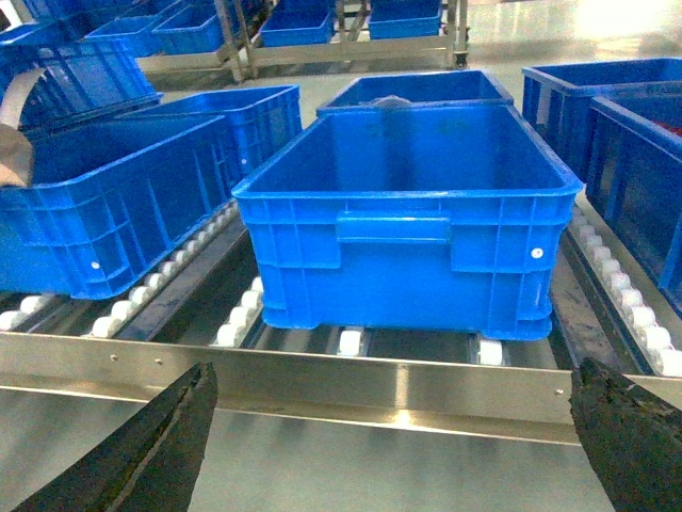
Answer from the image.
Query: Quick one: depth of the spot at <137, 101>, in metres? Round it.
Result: 1.17 metres
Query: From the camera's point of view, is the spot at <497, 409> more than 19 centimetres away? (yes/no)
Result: yes
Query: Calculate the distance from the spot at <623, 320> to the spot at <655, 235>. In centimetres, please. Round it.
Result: 12 centimetres
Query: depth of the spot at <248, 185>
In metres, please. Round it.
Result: 0.44 metres
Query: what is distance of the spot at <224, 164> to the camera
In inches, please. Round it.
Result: 34 inches
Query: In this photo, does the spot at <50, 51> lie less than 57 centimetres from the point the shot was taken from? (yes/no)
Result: no
